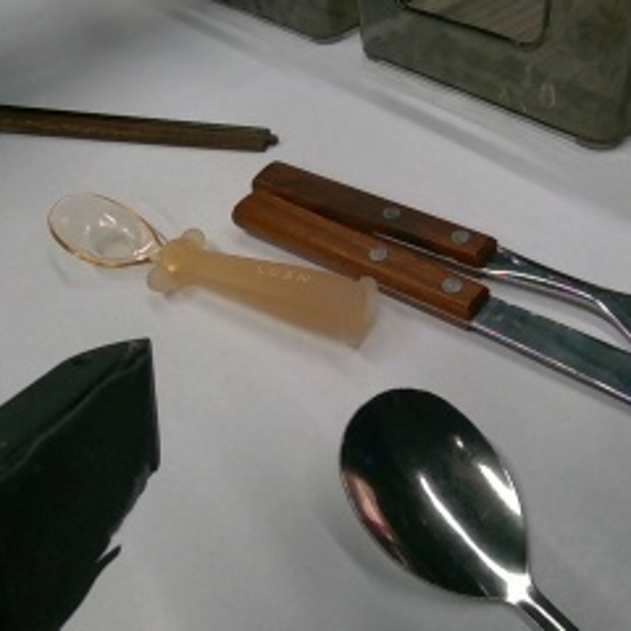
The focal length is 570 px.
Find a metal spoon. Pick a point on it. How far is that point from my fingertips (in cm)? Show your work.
Where the fingertips would meet: at (415, 348), depth ≈ 11.2 cm
Metal spoon: at (440, 495), depth ≈ 12.4 cm
Forward = object depth - fingertip depth = 12.4 - 11.2 = 1.2 cm
Right of the fingertips ≈ 0.6 cm
Down from the fingertips ≈ 3.3 cm
Total distance = sqrt(forward^2 + right^2 + down^2) = sqrt(1.2^2 + 0.6^2 + 3.3^2) = 3.6 cm
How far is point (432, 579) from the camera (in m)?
0.119
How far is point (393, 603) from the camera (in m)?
0.123
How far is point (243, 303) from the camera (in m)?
0.188
